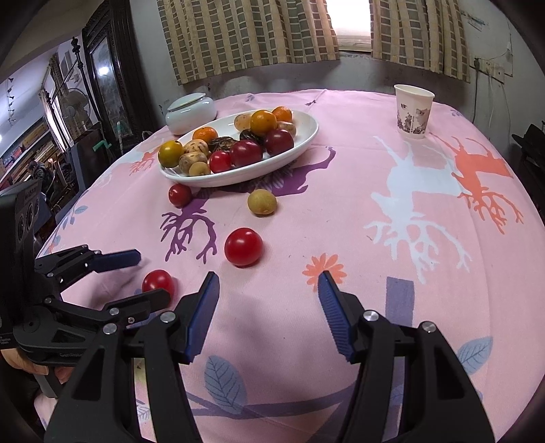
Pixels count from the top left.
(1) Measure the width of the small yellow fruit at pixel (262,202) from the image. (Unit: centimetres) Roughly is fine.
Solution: Somewhere near 3 centimetres.
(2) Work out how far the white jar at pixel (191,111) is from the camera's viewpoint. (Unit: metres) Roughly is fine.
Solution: Looks like 0.43 metres.
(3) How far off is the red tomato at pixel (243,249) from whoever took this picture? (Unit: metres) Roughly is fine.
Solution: The red tomato at pixel (243,249) sits about 0.16 metres away.
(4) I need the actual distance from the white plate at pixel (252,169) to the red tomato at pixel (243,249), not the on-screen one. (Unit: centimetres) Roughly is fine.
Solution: 10 centimetres or so.
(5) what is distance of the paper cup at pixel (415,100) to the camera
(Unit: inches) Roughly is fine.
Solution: Its depth is about 9 inches.
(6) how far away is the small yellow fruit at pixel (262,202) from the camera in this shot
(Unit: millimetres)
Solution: It's roughly 200 millimetres from the lens.
